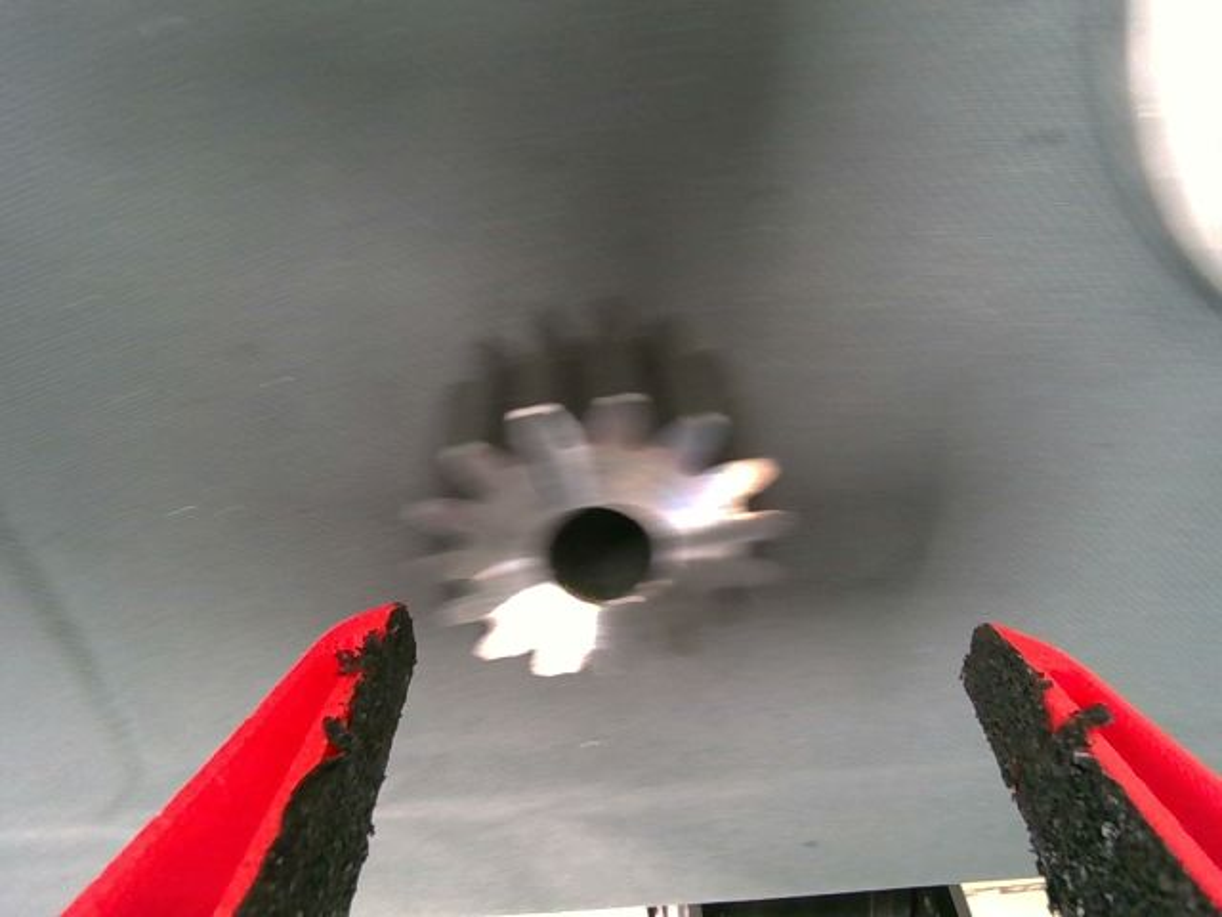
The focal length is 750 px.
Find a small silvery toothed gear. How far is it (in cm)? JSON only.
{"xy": [541, 524], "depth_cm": 8.1}
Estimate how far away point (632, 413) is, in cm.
7.3
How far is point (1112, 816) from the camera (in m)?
0.07
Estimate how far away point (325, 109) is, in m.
0.08
